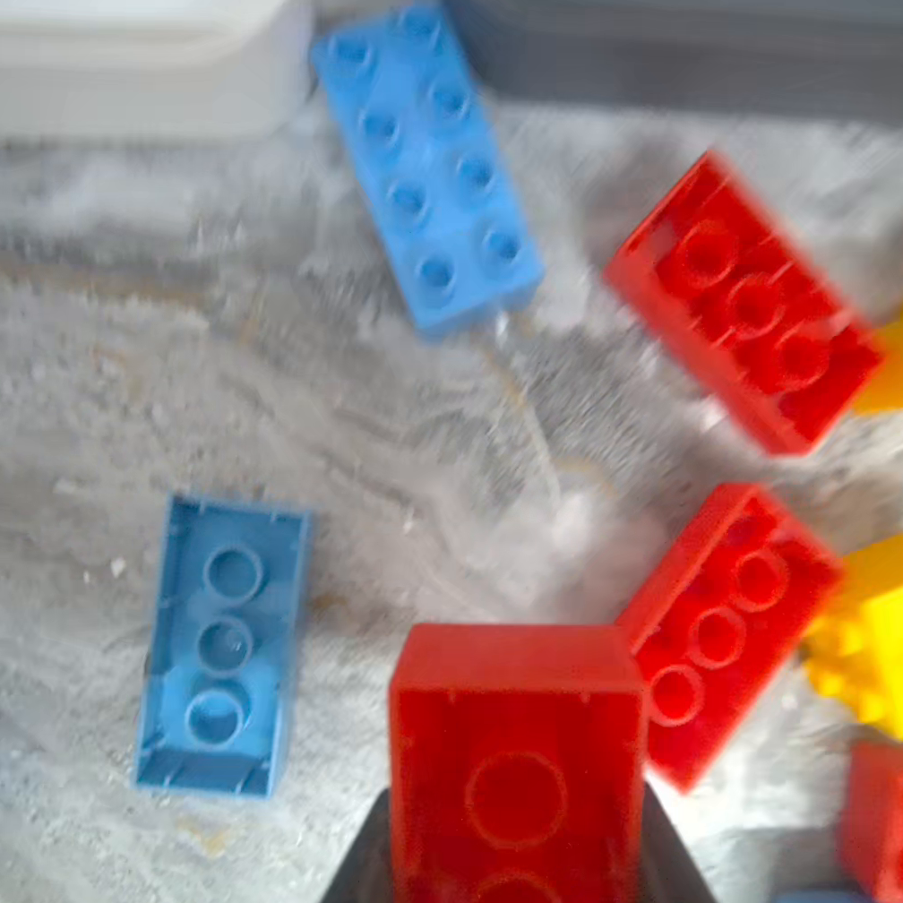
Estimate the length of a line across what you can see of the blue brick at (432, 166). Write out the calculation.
Real span ≈ 3.1 cm
Opposite edges: (365, 193), (494, 143)
Span in pixels = √((494 - 365)² + (193 - 143)²) = 138 px
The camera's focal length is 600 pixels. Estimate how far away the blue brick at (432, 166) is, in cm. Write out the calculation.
Depth = focal length × real span / span in pixels = 600 × 3.1 / 138 = 13.5 cm
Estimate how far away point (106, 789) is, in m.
0.150
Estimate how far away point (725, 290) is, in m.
0.144
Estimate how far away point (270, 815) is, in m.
0.154
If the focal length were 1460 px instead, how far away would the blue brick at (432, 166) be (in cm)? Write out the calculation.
Depth = focal length × real span / span in pixels = 1460 × 3.1 / 138 = 32.8 cm
